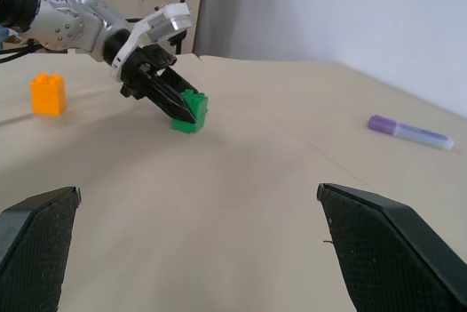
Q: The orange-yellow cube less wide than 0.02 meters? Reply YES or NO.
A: NO
